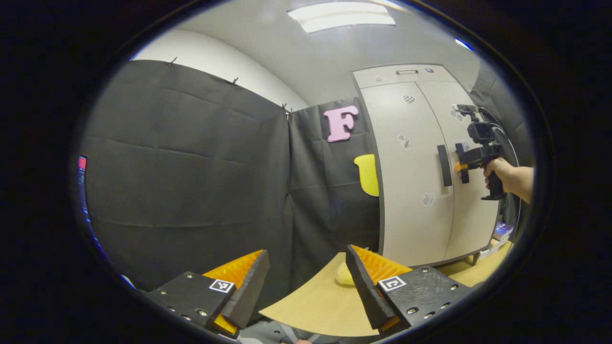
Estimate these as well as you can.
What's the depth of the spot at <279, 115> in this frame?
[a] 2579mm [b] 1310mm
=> b
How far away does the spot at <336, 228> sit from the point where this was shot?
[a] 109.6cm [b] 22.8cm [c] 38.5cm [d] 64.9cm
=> a
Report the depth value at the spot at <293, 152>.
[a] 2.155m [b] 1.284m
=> b
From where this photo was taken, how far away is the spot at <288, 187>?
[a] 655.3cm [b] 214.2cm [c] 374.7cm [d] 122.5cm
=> d
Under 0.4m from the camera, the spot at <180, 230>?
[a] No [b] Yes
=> a
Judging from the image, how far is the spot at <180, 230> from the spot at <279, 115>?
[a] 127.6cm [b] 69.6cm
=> a
